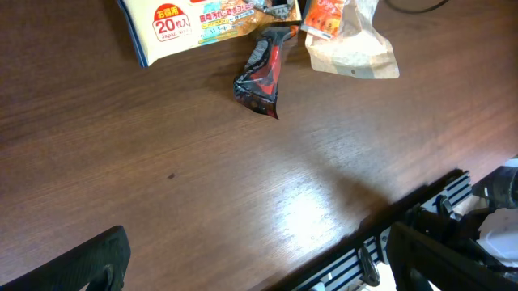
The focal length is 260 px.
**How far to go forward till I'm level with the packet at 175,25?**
24.2cm more.

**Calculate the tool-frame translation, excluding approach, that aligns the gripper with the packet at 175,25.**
It's 9.2cm to the left and 6.5cm up in the gripper's frame.

